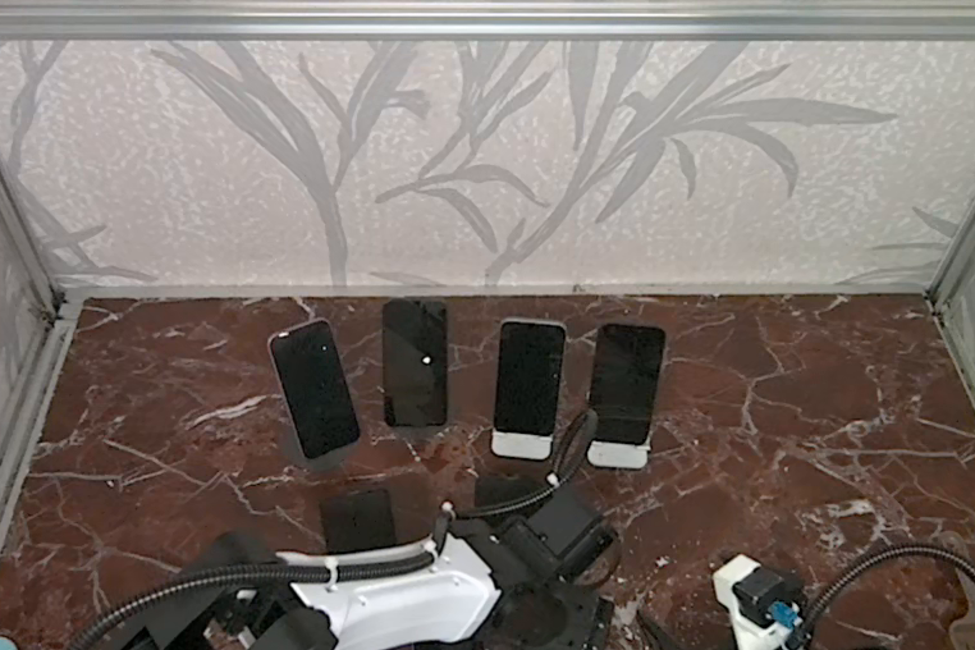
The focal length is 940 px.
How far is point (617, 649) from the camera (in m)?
0.934
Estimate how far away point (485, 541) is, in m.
0.707
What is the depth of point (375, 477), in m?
1.070
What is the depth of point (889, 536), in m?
1.020
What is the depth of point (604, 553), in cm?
77.3
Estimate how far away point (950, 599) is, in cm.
97.2
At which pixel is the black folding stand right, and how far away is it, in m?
(527, 491), 0.759 m
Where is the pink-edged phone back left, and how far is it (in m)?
(320, 406), 1.021 m
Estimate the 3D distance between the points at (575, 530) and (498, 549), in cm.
7.6
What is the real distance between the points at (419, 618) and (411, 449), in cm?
49.4
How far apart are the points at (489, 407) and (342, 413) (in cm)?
16.5
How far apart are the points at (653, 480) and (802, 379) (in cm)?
25.9
